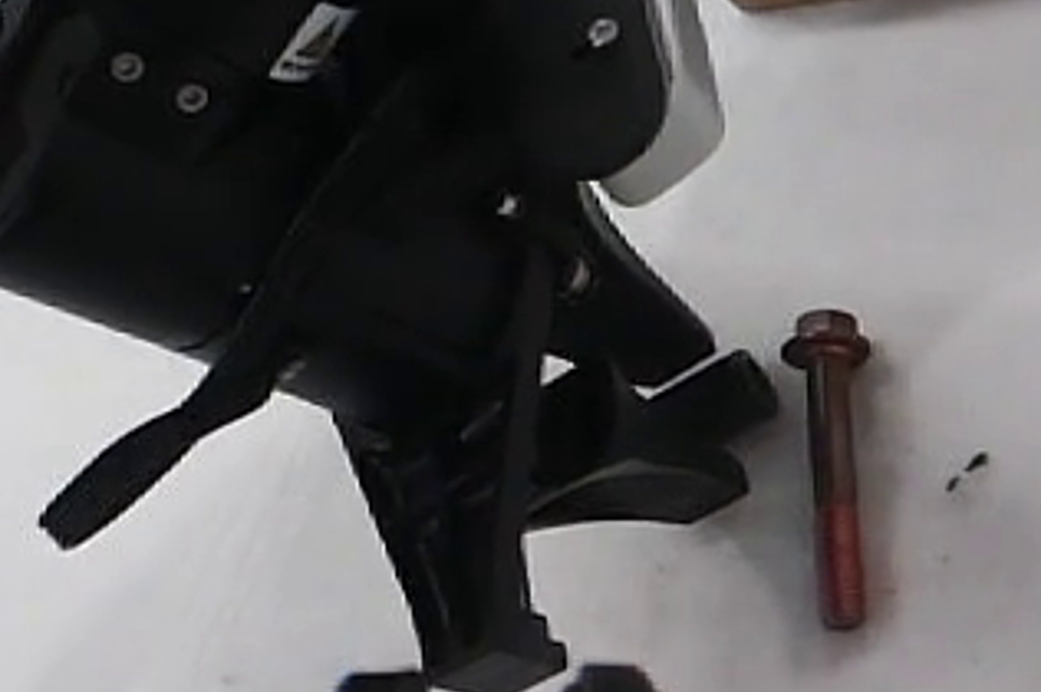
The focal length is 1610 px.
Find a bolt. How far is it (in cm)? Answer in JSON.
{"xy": [831, 350], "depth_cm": 37.5}
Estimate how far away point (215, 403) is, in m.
0.251
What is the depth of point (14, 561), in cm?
53.4
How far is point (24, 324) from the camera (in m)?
0.598
